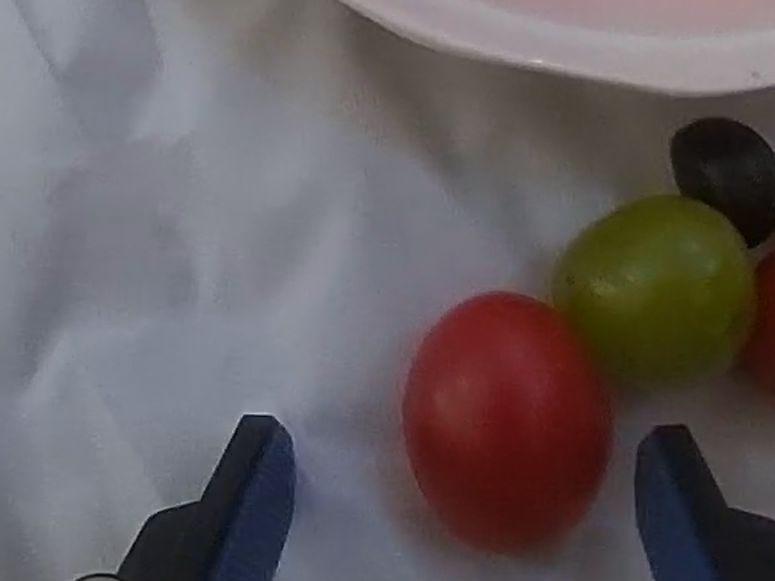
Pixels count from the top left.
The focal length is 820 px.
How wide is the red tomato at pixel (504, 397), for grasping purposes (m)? around 0.030 m
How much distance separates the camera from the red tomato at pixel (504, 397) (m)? around 0.111 m
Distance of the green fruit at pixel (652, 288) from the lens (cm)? around 12.1 cm
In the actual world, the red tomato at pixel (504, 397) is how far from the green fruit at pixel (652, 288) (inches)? around 1.1 in
